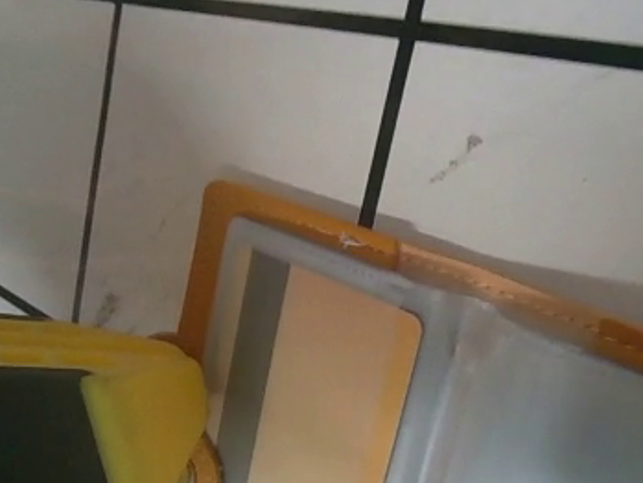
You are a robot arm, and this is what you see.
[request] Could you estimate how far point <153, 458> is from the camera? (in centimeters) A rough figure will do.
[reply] around 14cm
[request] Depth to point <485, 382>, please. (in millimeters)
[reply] around 125mm
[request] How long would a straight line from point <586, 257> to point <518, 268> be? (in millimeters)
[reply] around 13mm
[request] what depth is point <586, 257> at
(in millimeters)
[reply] around 121mm
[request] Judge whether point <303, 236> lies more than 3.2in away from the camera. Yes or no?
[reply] yes
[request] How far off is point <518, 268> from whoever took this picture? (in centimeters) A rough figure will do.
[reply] around 13cm
